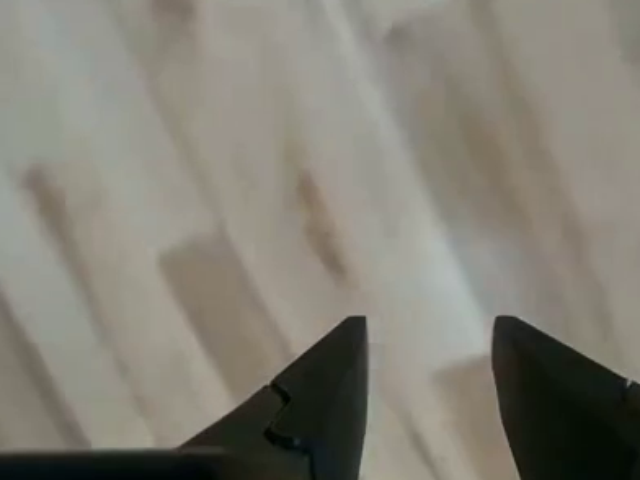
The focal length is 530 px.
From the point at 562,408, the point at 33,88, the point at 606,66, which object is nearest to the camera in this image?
the point at 562,408

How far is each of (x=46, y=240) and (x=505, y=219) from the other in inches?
8.76

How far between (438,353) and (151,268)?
0.469 ft

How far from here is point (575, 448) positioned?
67mm

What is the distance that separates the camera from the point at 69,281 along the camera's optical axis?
0.28 m

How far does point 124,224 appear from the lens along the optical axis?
0.27 m

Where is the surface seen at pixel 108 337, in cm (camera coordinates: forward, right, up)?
(28.4, -10.6, -4.9)

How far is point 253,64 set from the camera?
0.23m

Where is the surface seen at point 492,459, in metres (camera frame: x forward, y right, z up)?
(0.240, 0.081, -0.103)

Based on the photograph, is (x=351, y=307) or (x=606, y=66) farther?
(x=351, y=307)

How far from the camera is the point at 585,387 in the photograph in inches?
2.72

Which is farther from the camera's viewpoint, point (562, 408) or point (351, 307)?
point (351, 307)

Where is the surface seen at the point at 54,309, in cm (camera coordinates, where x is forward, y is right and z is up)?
(29.0, -13.5, -3.6)

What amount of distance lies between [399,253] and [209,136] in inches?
3.91

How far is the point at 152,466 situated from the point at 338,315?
21.2 centimetres

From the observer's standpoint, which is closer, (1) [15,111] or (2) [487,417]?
(2) [487,417]

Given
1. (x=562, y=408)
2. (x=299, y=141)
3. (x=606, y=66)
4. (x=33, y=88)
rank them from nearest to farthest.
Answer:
(x=562, y=408) → (x=606, y=66) → (x=299, y=141) → (x=33, y=88)

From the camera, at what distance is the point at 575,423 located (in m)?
0.07

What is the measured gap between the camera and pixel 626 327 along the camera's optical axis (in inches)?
8.33

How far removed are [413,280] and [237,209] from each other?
86 mm

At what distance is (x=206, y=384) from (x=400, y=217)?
0.13 metres

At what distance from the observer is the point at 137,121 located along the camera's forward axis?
0.835 ft

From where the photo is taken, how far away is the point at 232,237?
9.96 inches
